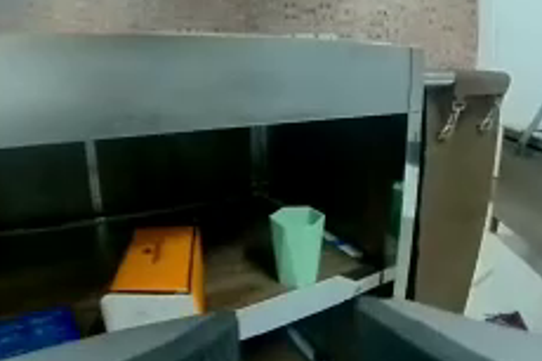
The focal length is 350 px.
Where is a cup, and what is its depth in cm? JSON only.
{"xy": [298, 244], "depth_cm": 42.3}
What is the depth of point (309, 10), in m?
3.563
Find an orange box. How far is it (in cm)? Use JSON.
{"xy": [156, 267], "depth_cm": 34.6}
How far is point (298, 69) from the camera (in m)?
0.318
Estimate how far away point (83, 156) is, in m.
0.618
